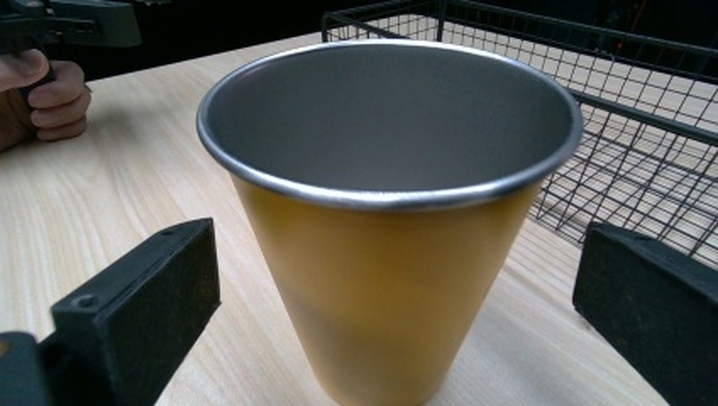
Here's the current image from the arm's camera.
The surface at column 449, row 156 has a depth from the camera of 5.0 inches.
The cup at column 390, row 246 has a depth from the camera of 2.6 inches.
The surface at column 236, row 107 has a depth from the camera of 3.8 inches.
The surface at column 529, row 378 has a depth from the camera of 5.7 inches.
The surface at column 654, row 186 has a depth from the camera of 9.4 inches.
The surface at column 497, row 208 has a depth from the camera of 2.5 inches.
